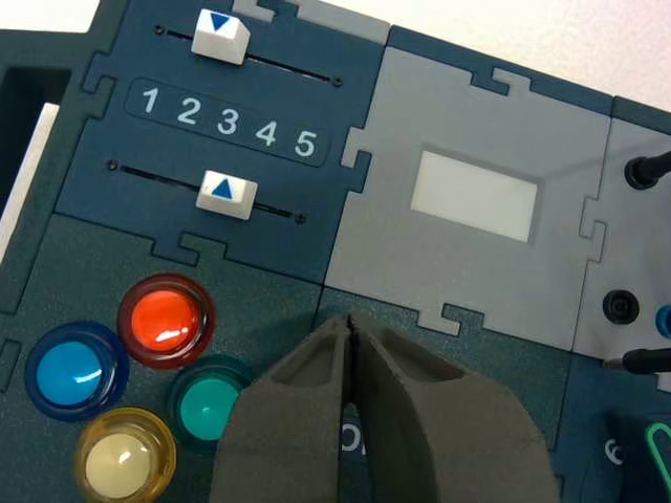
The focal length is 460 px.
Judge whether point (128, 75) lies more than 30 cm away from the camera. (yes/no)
no
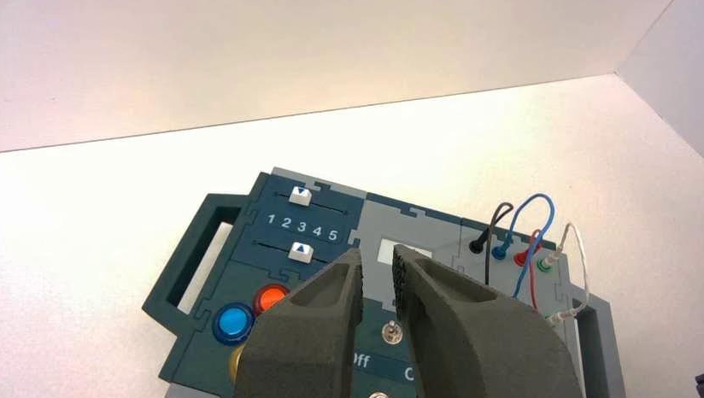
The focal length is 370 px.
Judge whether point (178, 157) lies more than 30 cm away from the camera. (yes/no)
yes
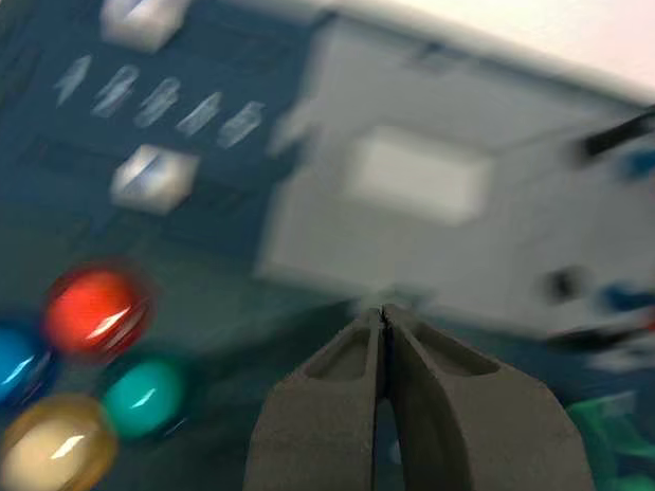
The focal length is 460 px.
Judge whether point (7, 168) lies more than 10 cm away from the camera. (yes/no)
yes
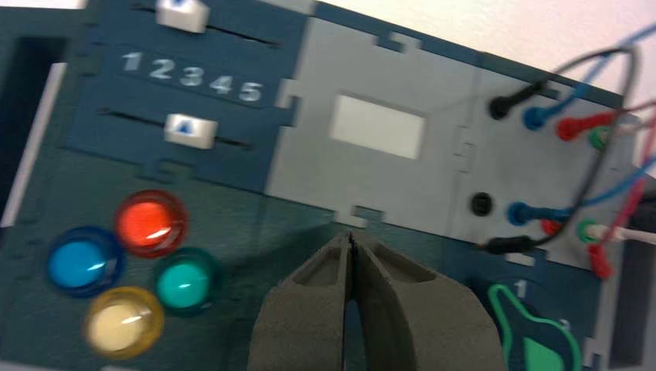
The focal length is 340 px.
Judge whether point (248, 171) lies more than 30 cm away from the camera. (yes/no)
no
